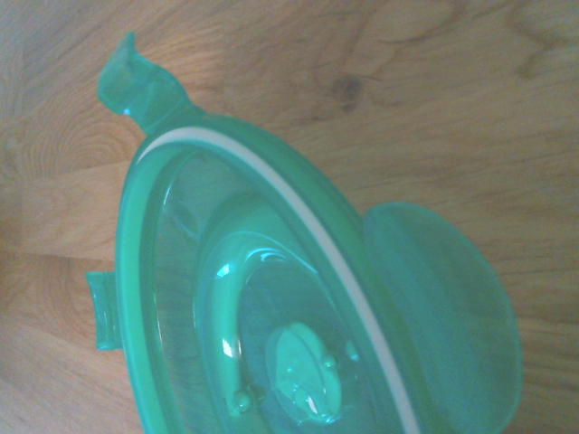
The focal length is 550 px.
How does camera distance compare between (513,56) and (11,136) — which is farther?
(11,136)

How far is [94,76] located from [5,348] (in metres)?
0.241

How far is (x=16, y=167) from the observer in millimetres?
406

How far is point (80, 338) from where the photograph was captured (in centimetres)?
31.3

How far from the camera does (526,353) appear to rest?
12.5cm

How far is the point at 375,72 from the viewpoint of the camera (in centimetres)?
15.6

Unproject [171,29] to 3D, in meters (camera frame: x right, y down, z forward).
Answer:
(-0.052, -0.080, 0.241)

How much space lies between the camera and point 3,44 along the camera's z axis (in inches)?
17.28

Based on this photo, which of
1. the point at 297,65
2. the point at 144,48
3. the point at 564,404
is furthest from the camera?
the point at 144,48

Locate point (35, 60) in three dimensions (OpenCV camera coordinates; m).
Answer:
(-0.174, -0.104, 0.378)

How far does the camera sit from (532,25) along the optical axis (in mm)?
124

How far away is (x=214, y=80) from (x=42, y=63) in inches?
8.23

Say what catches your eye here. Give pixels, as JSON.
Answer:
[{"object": "lid", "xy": [272, 344]}]

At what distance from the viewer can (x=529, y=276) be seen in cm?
12.5

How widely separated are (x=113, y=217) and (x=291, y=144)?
5.50 inches

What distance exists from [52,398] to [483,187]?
0.315 metres

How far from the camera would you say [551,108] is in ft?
0.396

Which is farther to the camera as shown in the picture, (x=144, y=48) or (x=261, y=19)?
(x=144, y=48)
